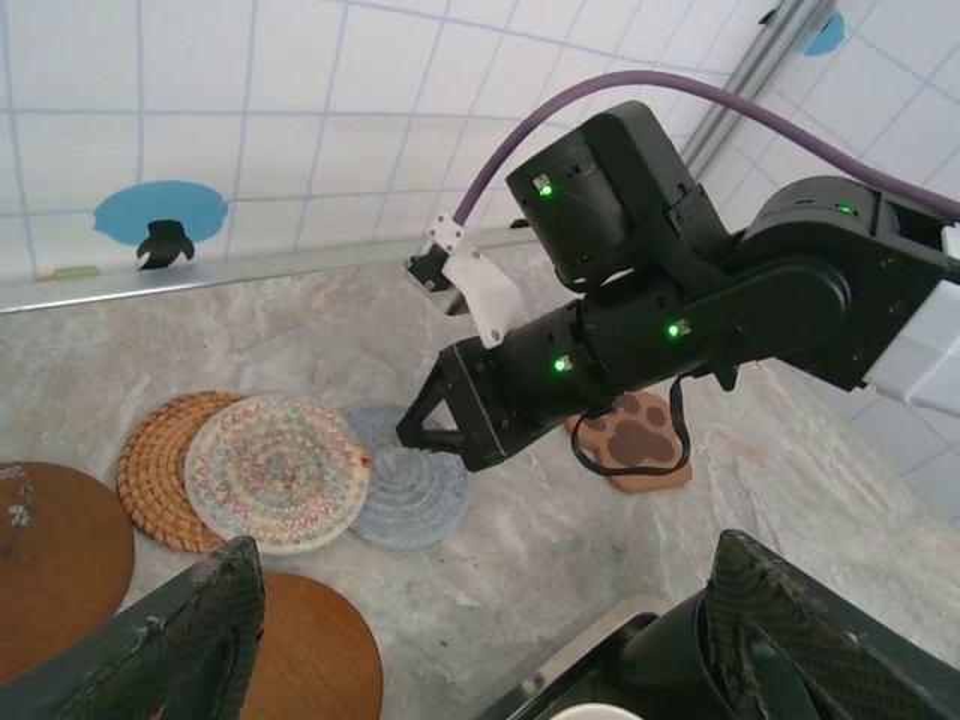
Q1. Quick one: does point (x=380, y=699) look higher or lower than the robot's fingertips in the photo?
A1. Lower.

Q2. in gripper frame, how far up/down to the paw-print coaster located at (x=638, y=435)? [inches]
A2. 8.1 inches down.

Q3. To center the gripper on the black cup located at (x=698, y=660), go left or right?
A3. Right.

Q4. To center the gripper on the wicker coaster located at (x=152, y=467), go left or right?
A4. Left.

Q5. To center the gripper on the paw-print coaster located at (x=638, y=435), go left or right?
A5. Right.

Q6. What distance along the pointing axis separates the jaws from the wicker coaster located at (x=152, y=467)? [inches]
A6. 7.6 inches.

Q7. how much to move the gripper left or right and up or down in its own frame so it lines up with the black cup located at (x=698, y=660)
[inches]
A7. 3.9 inches right, 6.8 inches down.

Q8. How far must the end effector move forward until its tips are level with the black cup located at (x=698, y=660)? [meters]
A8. 0.106 meters.

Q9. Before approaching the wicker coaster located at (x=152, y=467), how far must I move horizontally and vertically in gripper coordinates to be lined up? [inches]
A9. 7.3 inches left, 5.1 inches down.

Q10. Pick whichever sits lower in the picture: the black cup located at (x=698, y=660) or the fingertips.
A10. The black cup located at (x=698, y=660).

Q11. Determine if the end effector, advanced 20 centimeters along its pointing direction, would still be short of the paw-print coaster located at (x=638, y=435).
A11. Yep.

